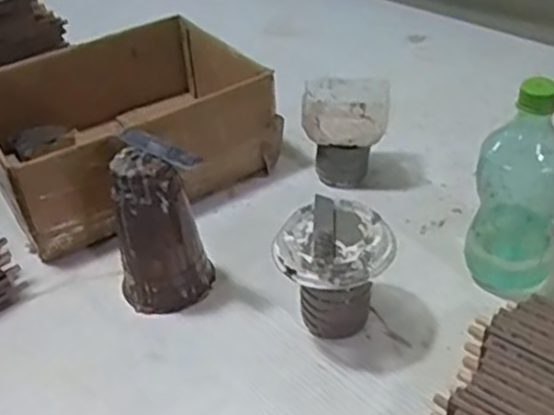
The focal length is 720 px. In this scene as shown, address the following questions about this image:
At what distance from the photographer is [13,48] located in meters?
1.01

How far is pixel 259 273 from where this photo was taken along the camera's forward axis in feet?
2.46

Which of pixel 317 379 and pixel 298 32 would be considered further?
pixel 298 32

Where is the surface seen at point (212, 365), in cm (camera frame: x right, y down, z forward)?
(-5.9, 14.6, 66.0)

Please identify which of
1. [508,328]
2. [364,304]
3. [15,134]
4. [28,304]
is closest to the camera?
[508,328]

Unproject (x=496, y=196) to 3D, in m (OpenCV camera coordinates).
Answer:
(0.195, -0.010, 0.645)

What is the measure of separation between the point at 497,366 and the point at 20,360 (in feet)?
1.41

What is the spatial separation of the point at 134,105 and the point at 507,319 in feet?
2.00

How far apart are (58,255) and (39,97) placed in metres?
0.24

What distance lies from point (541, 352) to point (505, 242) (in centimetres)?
13.0

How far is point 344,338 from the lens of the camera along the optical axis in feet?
2.20

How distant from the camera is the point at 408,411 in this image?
60.3cm

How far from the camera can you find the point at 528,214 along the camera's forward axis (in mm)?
639

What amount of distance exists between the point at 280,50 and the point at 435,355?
0.68m

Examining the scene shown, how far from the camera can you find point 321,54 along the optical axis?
1.18 m

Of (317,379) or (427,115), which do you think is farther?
(427,115)

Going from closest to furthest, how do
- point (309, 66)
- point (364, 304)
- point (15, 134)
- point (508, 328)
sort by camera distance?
point (508, 328) → point (364, 304) → point (15, 134) → point (309, 66)

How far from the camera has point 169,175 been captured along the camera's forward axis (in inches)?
25.93

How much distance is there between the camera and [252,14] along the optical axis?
1.24 m

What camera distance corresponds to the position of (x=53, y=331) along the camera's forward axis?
705 millimetres

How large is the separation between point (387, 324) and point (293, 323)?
3.51 inches

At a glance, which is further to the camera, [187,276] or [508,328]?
[187,276]

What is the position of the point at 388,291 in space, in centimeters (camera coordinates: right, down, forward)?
(11.2, 8.5, 72.9)
